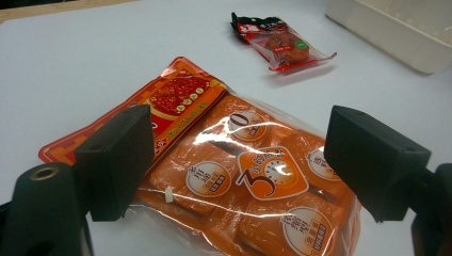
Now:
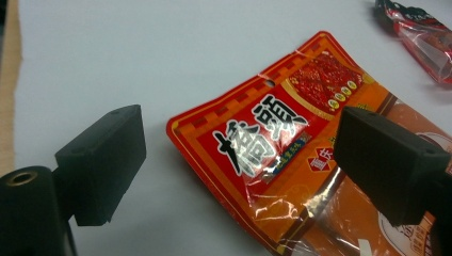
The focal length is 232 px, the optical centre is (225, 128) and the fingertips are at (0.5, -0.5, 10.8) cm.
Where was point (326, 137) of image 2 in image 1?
[167, 132]
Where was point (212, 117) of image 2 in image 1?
[81, 139]
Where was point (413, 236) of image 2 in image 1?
[208, 179]
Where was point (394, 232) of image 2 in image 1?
[195, 180]
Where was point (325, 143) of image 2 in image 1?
[164, 136]
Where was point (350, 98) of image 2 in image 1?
[195, 101]
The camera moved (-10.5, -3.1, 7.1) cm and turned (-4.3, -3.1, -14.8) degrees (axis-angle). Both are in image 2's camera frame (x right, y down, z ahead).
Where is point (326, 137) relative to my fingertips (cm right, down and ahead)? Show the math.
In image 1: (167, 132)
Lens distortion: small
Without the rotation = (167, 132) rotated by (4.3, 3.1, 14.8) degrees = (183, 102)
Shift in x = 183 − 326 = -143 px
Pixels from centre = 183 − 225 = -42 px
Depth = (focal length × move right − pixels from centre × move ahead) ÷ shift = (232 × (-10.5) − (-42) × 7.1) ÷ (-143) = (-2436 − (-298.2)) ÷ (-143) = -2137.8 ÷ (-143) = 14.9 cm
Right of the camera = (x − centre x) × depth ÷ focal length = (326 − 225) × 14.9 ÷ 232 = 6.5 cm
Down from the camera = (y − centre y) × depth ÷ focal length = (137 − 128) × 14.9 ÷ 232 = 0.6 cm
Offset = (right, down, depth) − fingertips = (6.5, 0.6, 14.9) − (0.5, -0.5, 10.8) = (6.0, 1.1, 4.1) cm
If I closed now, would that point be between the fingertips? no
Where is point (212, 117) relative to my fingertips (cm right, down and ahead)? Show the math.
In image 1: (81, 139)
Lens distortion: small
Without the rotation = (81, 139) rotated by (4.3, 3.1, 14.8) degrees = (101, 87)
Shift in x = 101 − 212 = -111 px
Pixels from centre = 101 − 225 = -124 px
Depth = (focal length × move right − pixels from centre × move ahead) ÷ shift = (232 × (-10.5) − (-124) × 7.1) ÷ (-111) = (-2436 − (-880.4)) ÷ (-111) = -1555.6 ÷ (-111) = 14.0 cm
Right of the camera = (x − centre x) × depth ÷ focal length = (212 − 225) × 14.0 ÷ 232 = -0.8 cm
Down from the camera = (y − centre y) × depth ÷ focal length = (117 − 128) × 14.0 ÷ 232 = -0.7 cm
Offset = (right, down, depth) − fingertips = (-0.8, -0.7, 14.0) − (0.5, -0.5, 10.8) = (-1.3, -0.2, 3.2) cm
If I closed now, would that point be between the fingertips? no
